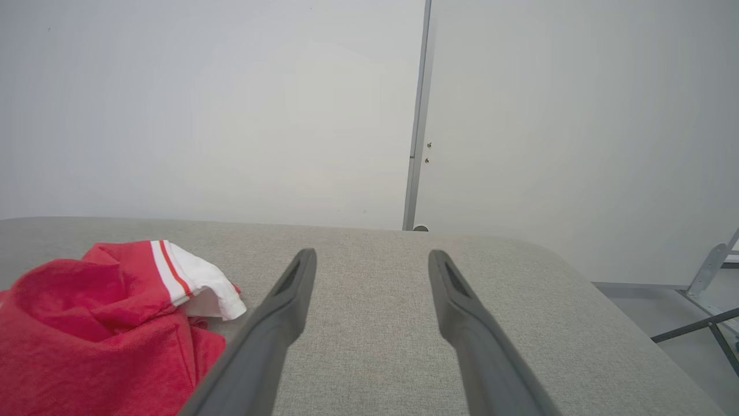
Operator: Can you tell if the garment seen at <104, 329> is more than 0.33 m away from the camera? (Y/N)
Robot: N
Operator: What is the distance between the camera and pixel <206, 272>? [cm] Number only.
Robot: 24.8
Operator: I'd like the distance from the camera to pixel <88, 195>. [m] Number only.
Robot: 0.685
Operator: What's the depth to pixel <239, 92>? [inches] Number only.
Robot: 23.3
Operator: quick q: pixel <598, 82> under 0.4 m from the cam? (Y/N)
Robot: N
